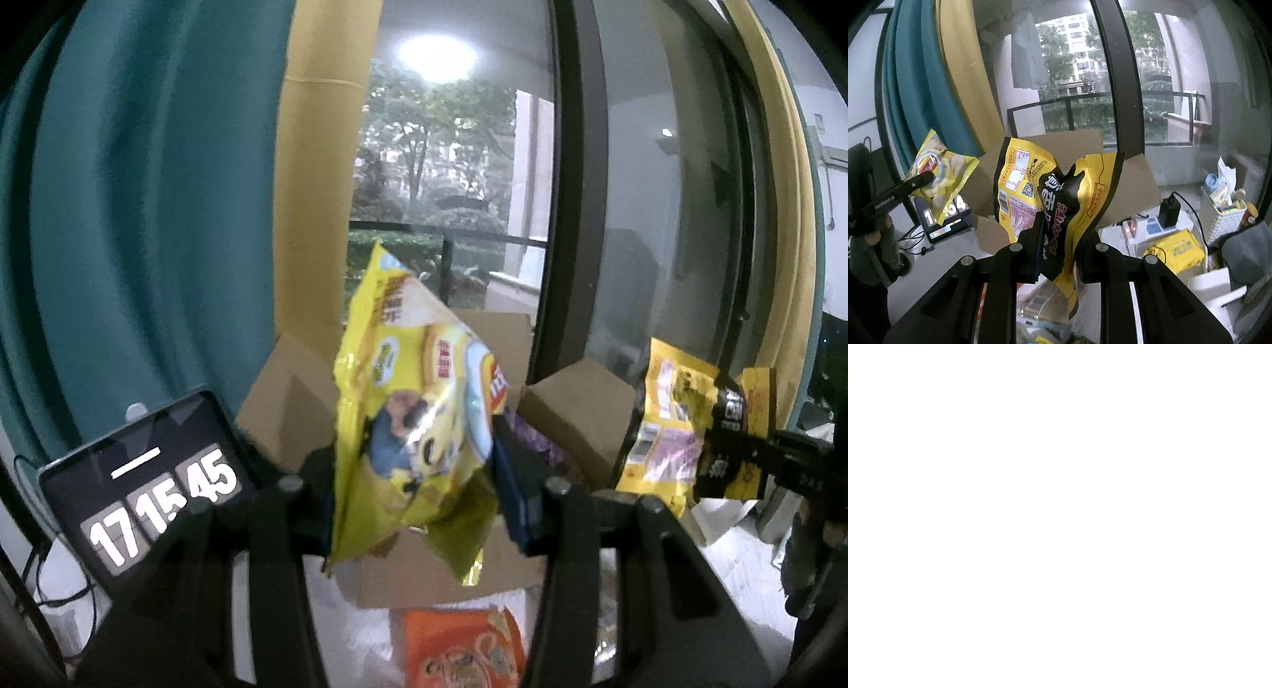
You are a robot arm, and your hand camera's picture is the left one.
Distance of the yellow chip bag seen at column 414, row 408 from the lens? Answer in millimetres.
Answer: 93
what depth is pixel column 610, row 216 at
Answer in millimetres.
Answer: 433
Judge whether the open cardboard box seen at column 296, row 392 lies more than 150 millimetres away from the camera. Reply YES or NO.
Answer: YES
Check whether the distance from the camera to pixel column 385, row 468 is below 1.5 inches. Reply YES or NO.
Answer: NO
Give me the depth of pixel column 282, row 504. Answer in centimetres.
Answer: 6.6
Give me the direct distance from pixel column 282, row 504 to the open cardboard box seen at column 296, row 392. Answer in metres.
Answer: 0.224
